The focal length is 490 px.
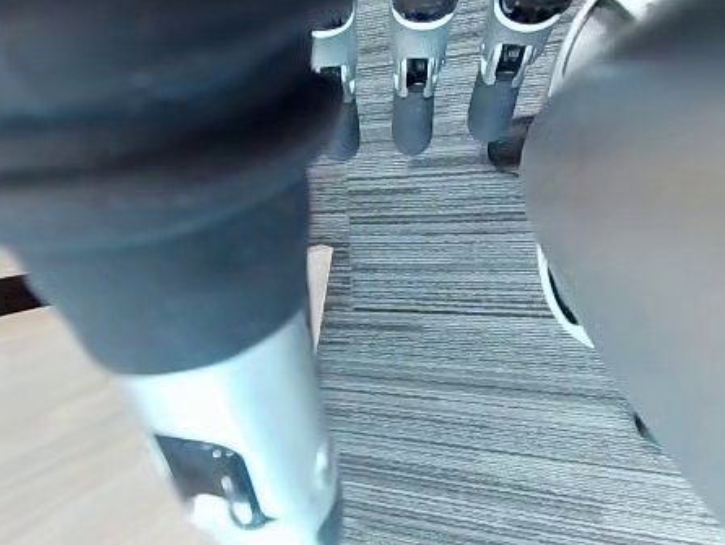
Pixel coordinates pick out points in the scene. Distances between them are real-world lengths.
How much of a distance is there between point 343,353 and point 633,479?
39.0 centimetres

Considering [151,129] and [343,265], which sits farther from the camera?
[343,265]

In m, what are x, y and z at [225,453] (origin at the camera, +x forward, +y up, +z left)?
(0.048, -0.018, 0.013)

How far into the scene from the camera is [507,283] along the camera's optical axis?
61.1 centimetres

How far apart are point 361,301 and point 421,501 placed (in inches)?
11.60

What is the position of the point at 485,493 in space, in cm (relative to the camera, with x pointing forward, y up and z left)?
(66.7, -29.5, -16.4)

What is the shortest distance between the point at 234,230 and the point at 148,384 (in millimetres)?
19

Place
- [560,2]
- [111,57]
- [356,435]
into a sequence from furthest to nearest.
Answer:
[356,435]
[560,2]
[111,57]

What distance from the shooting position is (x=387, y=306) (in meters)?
0.670

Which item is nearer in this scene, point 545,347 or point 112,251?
point 112,251

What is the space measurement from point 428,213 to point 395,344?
0.183 meters

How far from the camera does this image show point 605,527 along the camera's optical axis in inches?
24.48

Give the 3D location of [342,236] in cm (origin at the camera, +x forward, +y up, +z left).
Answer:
(67.6, 5.0, 2.8)

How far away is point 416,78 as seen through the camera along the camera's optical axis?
0.160 meters

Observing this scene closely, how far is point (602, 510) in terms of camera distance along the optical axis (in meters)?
0.620

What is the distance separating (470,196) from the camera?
607 mm

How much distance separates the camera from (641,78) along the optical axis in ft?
0.208

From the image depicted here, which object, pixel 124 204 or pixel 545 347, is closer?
pixel 124 204

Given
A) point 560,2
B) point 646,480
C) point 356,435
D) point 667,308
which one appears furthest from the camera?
point 356,435

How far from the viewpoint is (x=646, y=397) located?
0.328 feet

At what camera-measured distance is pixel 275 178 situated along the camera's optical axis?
52mm

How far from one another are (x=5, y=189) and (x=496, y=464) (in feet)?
2.287

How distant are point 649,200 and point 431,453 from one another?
67.6 cm
